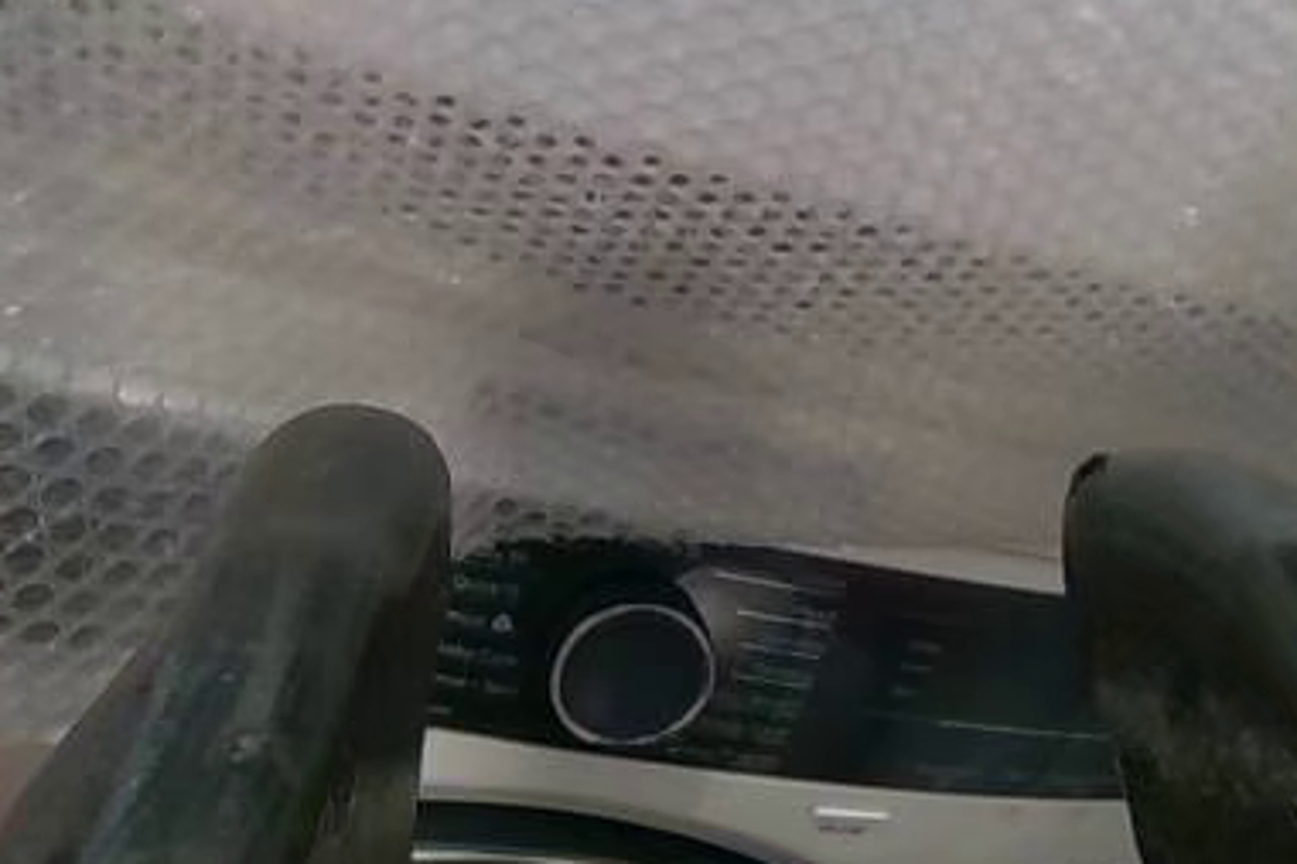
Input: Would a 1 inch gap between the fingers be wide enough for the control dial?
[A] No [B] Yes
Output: A
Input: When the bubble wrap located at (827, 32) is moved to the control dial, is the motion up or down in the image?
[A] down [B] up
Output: A
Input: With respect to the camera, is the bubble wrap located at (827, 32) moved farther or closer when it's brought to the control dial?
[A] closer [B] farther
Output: B
